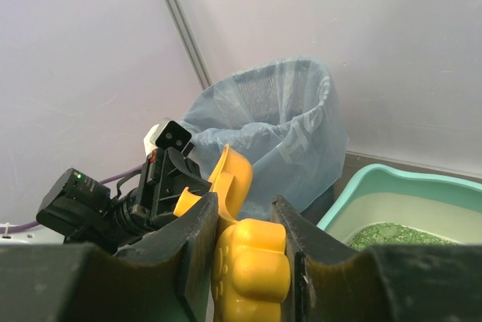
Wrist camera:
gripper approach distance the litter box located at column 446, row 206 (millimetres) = 160
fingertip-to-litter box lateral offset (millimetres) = right: 320
